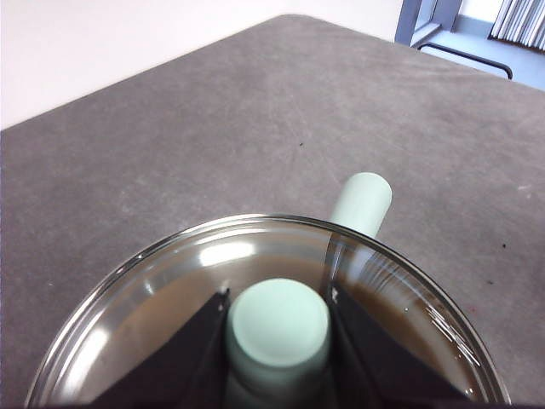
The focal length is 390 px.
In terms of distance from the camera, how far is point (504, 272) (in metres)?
0.355

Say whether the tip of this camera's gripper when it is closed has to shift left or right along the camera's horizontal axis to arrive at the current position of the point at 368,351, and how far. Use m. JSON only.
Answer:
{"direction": "right", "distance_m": 0.018}

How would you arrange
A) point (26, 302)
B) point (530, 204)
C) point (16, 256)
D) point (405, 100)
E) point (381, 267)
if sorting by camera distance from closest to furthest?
point (381, 267)
point (26, 302)
point (16, 256)
point (530, 204)
point (405, 100)

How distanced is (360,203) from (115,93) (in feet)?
1.426

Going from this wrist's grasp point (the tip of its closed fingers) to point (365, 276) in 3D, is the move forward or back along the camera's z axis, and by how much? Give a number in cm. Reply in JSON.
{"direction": "forward", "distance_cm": 5.4}

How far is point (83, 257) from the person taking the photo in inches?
13.42

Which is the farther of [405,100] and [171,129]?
[405,100]

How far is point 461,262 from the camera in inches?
14.19

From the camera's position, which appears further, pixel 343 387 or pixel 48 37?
pixel 48 37

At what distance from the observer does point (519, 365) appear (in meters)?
0.293

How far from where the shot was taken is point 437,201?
1.374ft

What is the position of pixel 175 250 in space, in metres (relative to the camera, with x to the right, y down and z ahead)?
(-0.047, 0.020, 0.175)

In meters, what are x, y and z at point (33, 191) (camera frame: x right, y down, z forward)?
(-0.250, -0.014, 0.396)

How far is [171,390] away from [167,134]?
1.445 ft

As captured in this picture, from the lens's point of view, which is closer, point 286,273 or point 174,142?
point 286,273

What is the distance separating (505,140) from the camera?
20.01 inches

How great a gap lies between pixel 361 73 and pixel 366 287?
51.8 cm

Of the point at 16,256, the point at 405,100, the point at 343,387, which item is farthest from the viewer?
the point at 405,100

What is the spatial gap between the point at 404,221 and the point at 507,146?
21.7 cm

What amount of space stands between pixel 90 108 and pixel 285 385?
509 mm

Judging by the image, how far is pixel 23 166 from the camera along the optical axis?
16.61 inches

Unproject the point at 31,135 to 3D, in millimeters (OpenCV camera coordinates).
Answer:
(-295, -83, 463)

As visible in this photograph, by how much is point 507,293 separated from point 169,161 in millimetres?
363

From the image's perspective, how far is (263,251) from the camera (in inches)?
7.21

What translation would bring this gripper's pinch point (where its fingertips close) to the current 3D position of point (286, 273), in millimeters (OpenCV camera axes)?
(3, 3, 59)

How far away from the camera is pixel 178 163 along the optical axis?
0.441 meters

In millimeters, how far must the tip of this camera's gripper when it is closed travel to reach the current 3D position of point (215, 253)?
64
